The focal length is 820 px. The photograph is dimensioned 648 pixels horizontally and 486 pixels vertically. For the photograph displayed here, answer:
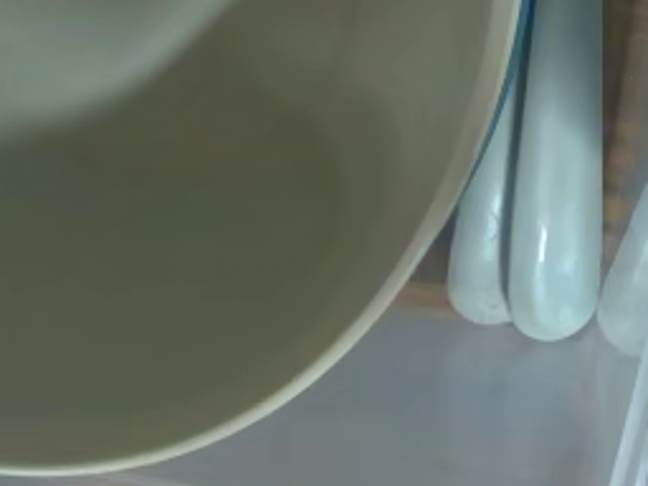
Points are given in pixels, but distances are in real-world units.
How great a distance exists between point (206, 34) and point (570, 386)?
0.404 feet

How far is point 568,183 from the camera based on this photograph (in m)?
0.18

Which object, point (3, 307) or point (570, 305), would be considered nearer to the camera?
point (3, 307)

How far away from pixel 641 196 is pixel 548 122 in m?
0.03

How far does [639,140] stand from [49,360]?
5.20 inches

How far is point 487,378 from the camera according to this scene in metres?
0.21

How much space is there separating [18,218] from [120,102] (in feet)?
0.11

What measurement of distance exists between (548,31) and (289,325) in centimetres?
9.3

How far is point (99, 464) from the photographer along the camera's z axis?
0.448 ft

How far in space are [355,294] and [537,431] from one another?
111mm

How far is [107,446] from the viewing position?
0.14 meters

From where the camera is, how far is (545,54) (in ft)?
0.60

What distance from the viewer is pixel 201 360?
144 millimetres

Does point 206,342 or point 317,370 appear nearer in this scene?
point 317,370

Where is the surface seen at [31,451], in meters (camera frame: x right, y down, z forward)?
(-0.047, 0.035, 0.143)

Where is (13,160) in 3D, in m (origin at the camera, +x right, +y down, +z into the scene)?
(-0.065, -0.017, 0.190)

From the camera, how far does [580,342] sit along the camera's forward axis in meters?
0.20

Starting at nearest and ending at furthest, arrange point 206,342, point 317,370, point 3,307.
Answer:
1. point 317,370
2. point 206,342
3. point 3,307

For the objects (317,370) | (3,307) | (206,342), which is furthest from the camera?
(3,307)

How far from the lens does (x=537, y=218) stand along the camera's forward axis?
0.612 ft

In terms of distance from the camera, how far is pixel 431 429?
221 mm

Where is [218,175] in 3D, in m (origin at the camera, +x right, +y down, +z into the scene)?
(-0.021, -0.014, 0.183)

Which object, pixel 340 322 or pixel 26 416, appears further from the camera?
pixel 26 416
